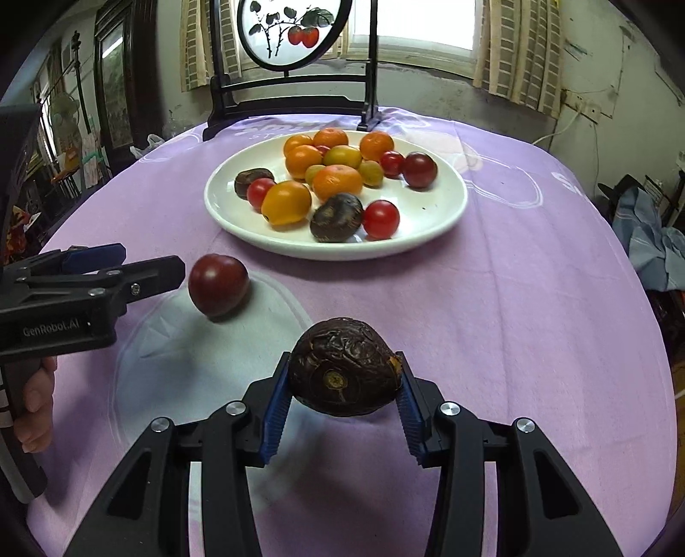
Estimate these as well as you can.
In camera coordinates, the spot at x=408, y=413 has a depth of 8.5 cm.
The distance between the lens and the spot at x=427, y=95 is 79.4 cm.
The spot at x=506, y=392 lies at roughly 12.9 cm from the camera.
